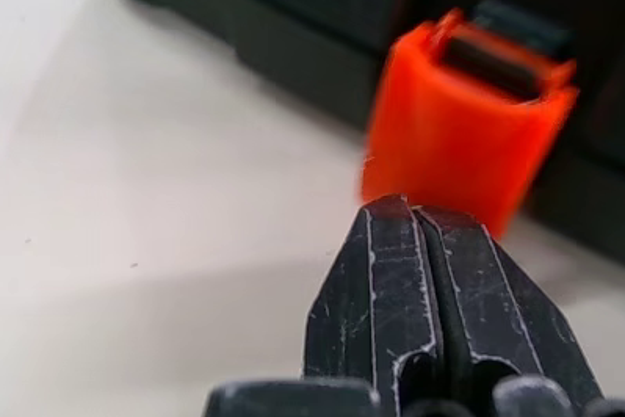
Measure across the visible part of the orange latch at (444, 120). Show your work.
Actual size ~ 3.3 cm
Edges: (377, 91), (542, 164)
Size in the image = sqrt((542 - 377)**2 + (164 - 91)**2) = 180 px
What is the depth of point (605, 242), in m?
0.127
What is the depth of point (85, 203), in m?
0.130
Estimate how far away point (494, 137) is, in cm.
10.1
